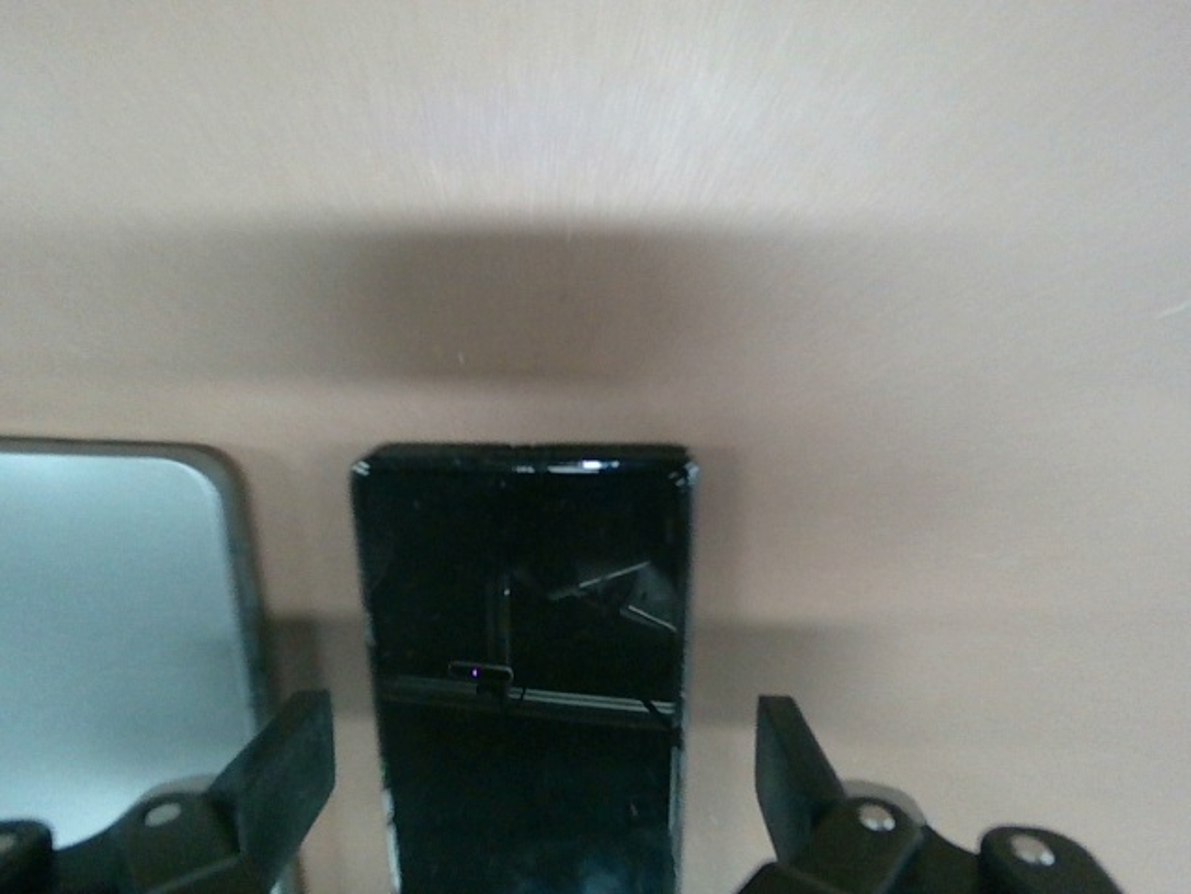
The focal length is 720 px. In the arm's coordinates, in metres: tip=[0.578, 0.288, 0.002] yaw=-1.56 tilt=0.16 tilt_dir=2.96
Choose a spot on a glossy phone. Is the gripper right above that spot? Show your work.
Glossy phone: at (529, 645)
Where the gripper would land: (552, 712)
Error right in the picture ≈ -0.004 m
Error up in the picture ≈ 0.022 m
Picture right, in the arm's axes = (cos(yaw), sin(yaw)) = (cos(-1.56), sin(-1.56)) = (0.011, -1.000)
Picture up, in the arm's axes = (-sin(yaw), cos(yaw)) = (1.000, 0.011)
Move = error right × picture right + error up × picture up = -0.004 × (0.011, -1.000) + 0.022 × (1.000, 0.011) = (0.022, 0.004) m
Goal = tip + move = (0.578, 0.288) + (0.022, 0.004) = (0.600, 0.292) m
Distance to move = √(0.022² + 0.004²) = 0.022 m
Lined up (within 0.02 m)? 0.022 ≥ 0.02, so no
